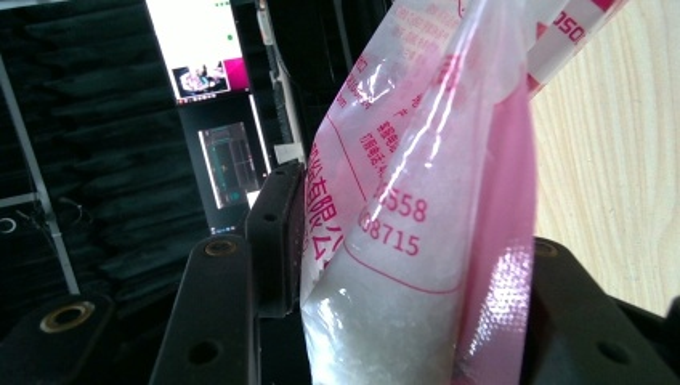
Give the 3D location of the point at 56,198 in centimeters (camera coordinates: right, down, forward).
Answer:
(-179.6, 3.3, 219.2)

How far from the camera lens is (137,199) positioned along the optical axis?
2227 mm

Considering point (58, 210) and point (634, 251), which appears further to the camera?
point (58, 210)

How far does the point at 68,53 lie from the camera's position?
2.081m

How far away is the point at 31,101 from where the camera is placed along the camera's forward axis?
210.6 centimetres

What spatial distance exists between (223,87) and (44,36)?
1.204 m

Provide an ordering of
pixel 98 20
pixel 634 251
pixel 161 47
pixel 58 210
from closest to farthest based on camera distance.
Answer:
pixel 634 251, pixel 161 47, pixel 98 20, pixel 58 210

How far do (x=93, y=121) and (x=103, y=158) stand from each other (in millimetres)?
232

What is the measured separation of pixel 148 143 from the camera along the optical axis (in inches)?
85.87

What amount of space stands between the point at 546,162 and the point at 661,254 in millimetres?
105

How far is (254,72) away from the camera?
187.1cm

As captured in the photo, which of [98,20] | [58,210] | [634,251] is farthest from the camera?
[58,210]

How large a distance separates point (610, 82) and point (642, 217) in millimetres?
93

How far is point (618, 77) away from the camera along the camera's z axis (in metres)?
0.225

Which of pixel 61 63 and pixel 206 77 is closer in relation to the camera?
pixel 206 77

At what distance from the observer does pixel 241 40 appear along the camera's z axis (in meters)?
1.850

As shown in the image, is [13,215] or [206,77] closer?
[206,77]

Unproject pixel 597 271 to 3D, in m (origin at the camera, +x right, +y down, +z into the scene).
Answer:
(0.207, 0.063, 0.277)

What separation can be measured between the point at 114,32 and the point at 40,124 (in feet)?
2.392

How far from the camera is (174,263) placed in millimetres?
2288

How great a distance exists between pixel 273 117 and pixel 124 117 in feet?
3.327

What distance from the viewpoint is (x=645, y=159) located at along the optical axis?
221 mm

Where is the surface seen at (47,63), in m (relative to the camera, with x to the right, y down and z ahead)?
(-1.762, -0.781, 2.082)
